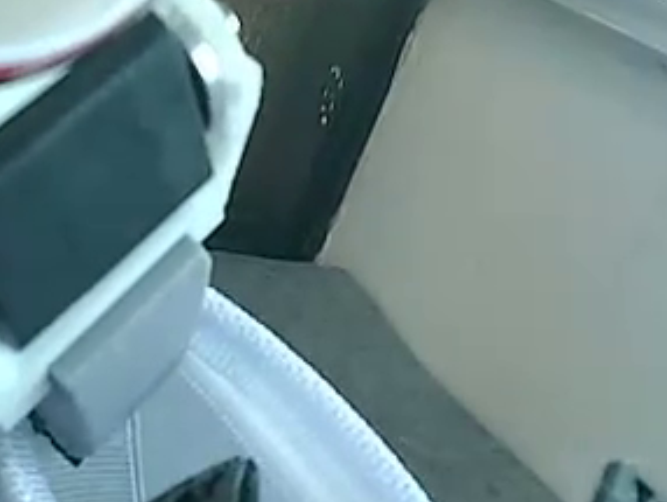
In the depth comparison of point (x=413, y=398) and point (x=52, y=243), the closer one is point (x=52, y=243).
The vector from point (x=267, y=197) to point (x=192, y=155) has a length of sixty-four centimetres.
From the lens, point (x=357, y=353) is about sixty-eight centimetres away.
